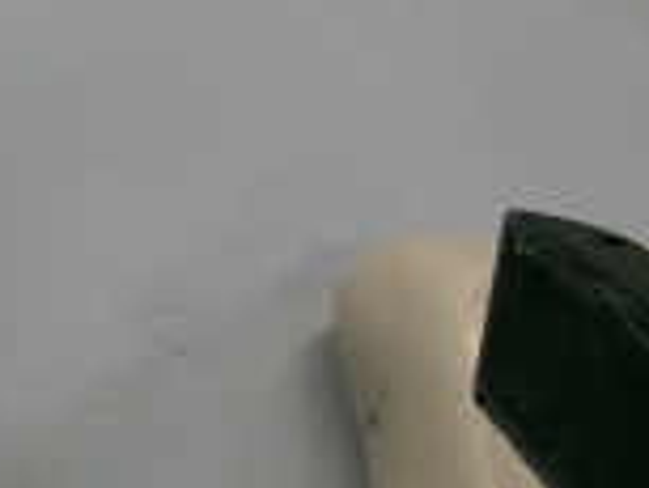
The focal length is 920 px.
Q: In three-dimensional space, how far apart are the point at x=392, y=443 and the point at x=69, y=222? Roughly is fine. Say it as you would aloud.
A: Seven centimetres
Q: Check which of the point at x=69, y=222 and the point at x=574, y=473 is farther from the camera.
A: The point at x=69, y=222
Q: Which sits in front relative to the camera, the point at x=19, y=159 or the point at x=629, y=184?
A: The point at x=19, y=159
